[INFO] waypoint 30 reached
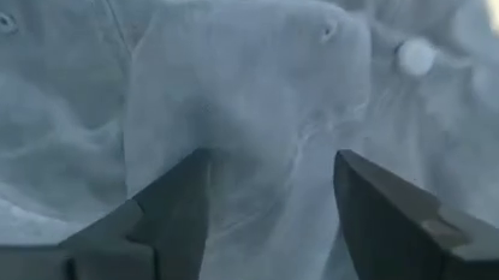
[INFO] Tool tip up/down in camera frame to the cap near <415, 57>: up
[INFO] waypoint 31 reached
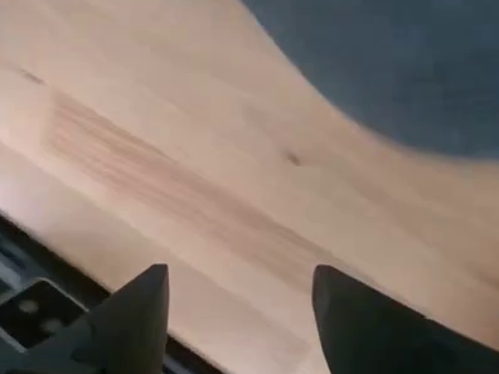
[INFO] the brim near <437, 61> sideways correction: 0.073 metres right
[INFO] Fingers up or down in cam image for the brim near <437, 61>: up
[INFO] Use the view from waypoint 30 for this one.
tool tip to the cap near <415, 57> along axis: 0.066 metres
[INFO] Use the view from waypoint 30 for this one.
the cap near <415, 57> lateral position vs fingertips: 0.064 metres right
